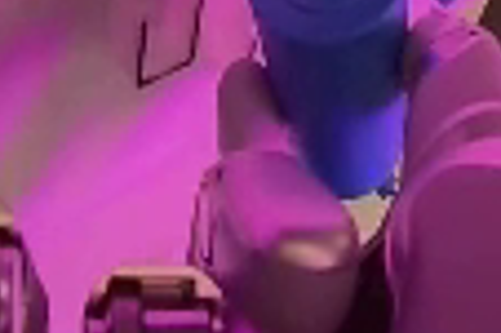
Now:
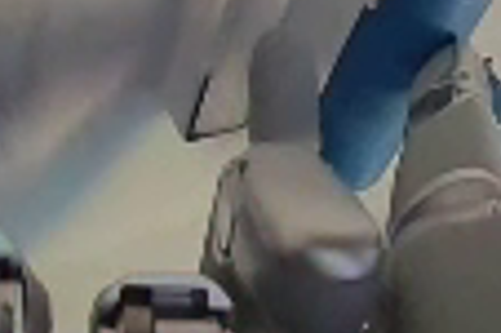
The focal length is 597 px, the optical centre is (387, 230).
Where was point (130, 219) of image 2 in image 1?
[100, 173]
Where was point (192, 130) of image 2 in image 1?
[142, 76]
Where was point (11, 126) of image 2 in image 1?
out of view
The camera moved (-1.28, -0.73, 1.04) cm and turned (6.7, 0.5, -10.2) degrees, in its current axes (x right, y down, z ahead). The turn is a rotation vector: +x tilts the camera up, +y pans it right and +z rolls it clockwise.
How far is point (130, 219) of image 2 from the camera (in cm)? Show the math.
Match in image 1: (100, 173)
Lens distortion: too large to triangulate
Estimated depth ≈ 15.8 cm
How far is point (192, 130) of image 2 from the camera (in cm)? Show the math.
Match in image 1: (142, 76)
Lens distortion: too large to triangulate
Estimated depth ≈ 13.1 cm
